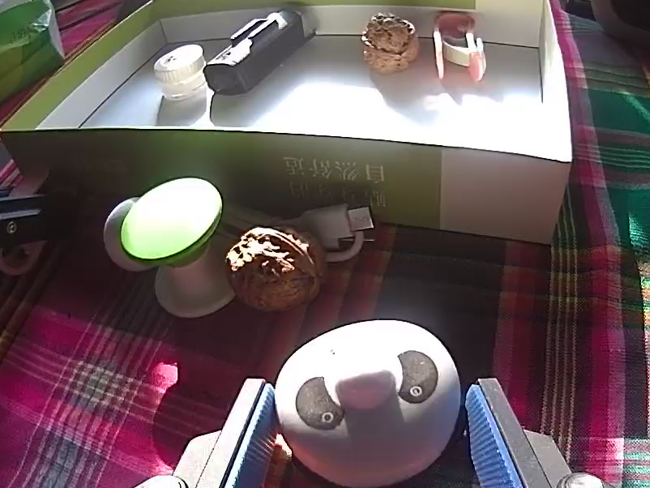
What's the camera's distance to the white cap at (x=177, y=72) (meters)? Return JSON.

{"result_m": 0.228}

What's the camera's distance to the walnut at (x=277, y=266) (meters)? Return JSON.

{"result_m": 0.134}

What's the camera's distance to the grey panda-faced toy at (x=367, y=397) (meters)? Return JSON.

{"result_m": 0.106}

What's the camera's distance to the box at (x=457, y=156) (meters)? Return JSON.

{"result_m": 0.137}

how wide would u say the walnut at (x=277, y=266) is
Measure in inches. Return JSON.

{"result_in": 1.1}

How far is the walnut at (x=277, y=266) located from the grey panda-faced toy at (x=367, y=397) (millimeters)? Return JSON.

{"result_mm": 46}

